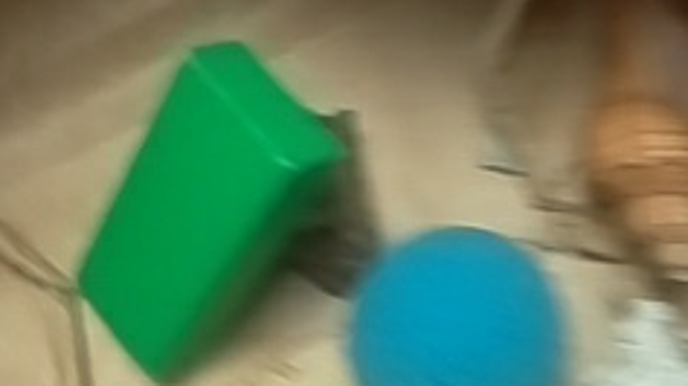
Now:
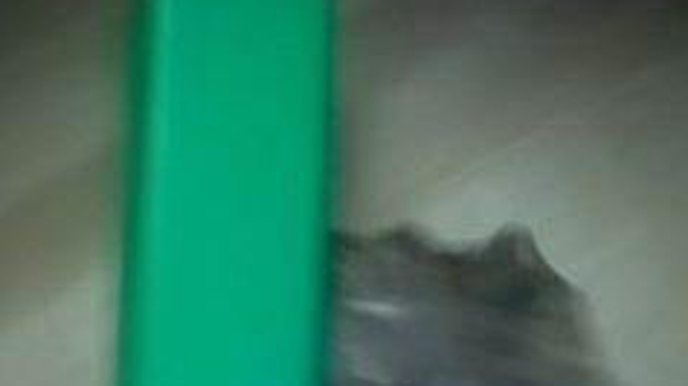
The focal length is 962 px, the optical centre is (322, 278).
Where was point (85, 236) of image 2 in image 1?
[90, 70]
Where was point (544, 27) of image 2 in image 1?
out of view
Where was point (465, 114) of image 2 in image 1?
[286, 22]
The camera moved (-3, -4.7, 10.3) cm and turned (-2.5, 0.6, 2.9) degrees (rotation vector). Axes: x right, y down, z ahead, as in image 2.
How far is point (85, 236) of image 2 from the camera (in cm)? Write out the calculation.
Match in image 1: (90, 70)
Lens distortion: small
Corrected for the turn = (90, 70) rotated by (2.5, -0.6, -2.9) degrees = (65, 37)
Shift in y = 37 - 236 = -199 px
Pixels from centre = 37 - 278 = -241 px
Depth = (focal length * move down - pixels from centre * move ahead) / shift = (962 * (-4.7) - (-241) * 10.3) / (-199) = (-4521.4 - (-2482.3)) / (-199) = -2039.1 / (-199) = 10.2 cm
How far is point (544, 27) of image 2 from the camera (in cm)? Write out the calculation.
Match in image 1: out of view, so can't triangulate
Depth: about 11.0 cm
